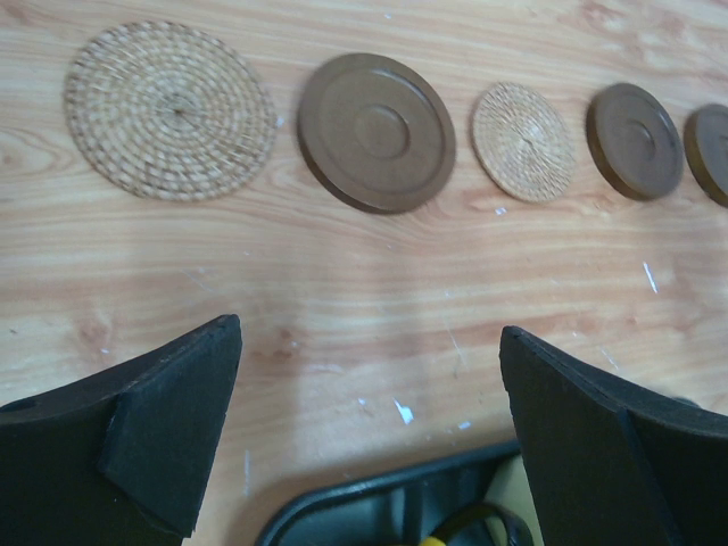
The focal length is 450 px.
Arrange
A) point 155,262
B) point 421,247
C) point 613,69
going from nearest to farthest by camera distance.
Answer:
point 155,262 → point 421,247 → point 613,69

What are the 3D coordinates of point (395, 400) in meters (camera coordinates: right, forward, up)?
(0.014, 0.262, -0.073)

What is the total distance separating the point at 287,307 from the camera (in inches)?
9.82

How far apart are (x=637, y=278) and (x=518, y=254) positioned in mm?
123

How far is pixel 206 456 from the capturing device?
121 millimetres

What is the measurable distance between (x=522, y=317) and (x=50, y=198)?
0.945ft

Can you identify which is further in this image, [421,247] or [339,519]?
[421,247]

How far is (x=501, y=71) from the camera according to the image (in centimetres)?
35.2

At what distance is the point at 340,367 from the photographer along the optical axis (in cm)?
25.4

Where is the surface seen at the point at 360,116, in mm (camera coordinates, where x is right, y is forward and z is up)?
(-7, 286, 103)

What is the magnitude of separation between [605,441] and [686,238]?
407 mm

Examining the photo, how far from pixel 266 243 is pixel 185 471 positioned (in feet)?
0.526

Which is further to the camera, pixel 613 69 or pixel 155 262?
pixel 613 69

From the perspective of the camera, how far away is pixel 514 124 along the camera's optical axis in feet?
1.107

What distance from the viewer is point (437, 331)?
0.927 feet

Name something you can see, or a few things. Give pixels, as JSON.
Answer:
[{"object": "end brown coaster", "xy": [711, 154]}]

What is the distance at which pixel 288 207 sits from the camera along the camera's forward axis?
0.859 feet

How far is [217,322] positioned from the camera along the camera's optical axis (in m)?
0.136
